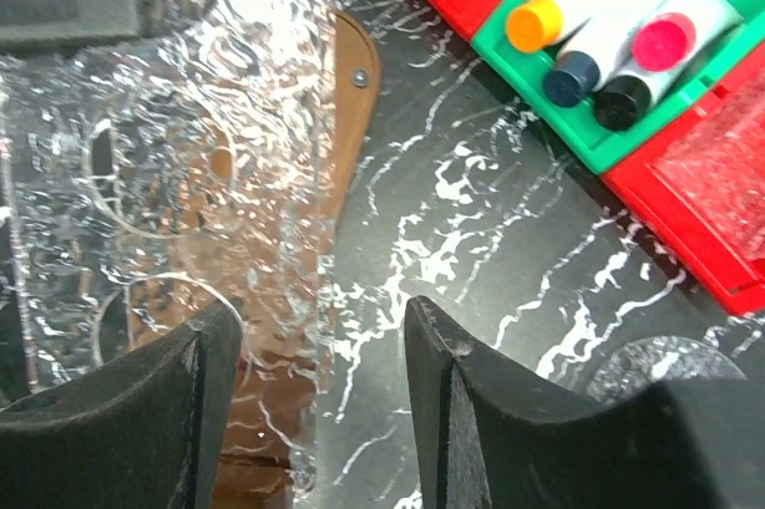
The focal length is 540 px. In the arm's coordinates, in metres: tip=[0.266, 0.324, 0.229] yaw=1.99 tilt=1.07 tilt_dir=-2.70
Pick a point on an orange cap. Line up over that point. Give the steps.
Orange cap: at (536, 20)
Going straight down, the gripper lands at: (345, 332)
Gap right in the picture: about 0.112 m
Gap up in the picture: about 0.172 m
Picture right, in the arm's axes = (cos(yaw), sin(yaw)) = (cos(1.99), sin(1.99)) = (-0.407, 0.913)
Picture up, in the arm's axes = (-sin(yaw), cos(yaw)) = (-0.913, -0.407)
Move = gap right * picture right + gap up * picture up = 0.112 * (-0.407, 0.913) + 0.172 * (-0.913, -0.407) = (-0.203, 0.032) m
Target = tip + move = (0.266, 0.324) + (-0.203, 0.032) = (0.063, 0.356) m
Length of the move = sqrt((-0.203)^2 + 0.032^2) = 0.206 m
Lined up to begin with (within 0.02 m)? 0.206 >= 0.02, so no
